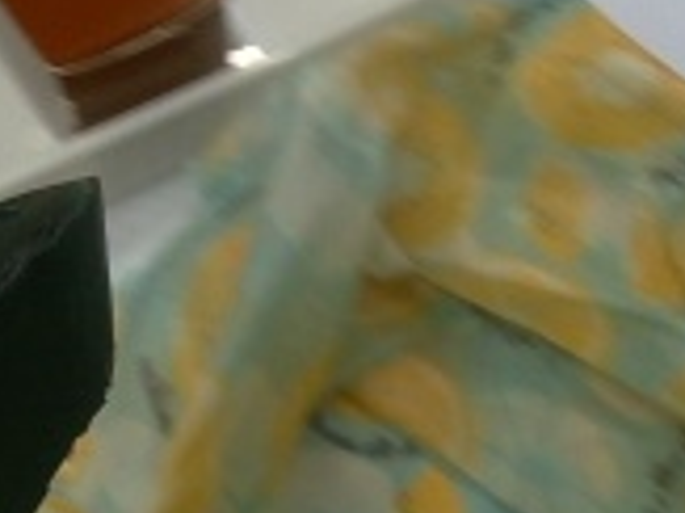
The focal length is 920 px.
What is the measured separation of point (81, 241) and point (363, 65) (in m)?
0.111

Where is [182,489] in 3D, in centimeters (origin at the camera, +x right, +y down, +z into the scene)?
(-2.6, 3.8, 15.3)

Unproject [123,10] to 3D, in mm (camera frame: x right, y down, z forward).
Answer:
(-53, -61, 224)

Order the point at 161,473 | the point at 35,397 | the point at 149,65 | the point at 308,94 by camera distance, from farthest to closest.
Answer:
1. the point at 149,65
2. the point at 308,94
3. the point at 161,473
4. the point at 35,397

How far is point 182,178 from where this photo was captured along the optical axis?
0.259 m

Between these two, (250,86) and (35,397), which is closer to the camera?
(35,397)

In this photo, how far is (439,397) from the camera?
239mm

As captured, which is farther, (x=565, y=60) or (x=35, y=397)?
(x=565, y=60)

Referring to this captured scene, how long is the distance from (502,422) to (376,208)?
8.2 cm

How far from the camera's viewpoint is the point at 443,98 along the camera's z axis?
232 millimetres

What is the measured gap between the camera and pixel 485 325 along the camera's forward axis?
0.245 meters

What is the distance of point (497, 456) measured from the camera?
0.763 ft

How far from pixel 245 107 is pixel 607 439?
0.427 feet

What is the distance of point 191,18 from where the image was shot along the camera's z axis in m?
0.226

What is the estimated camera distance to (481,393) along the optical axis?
0.783ft

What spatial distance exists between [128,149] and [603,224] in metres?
0.125

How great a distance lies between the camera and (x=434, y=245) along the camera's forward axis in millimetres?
230
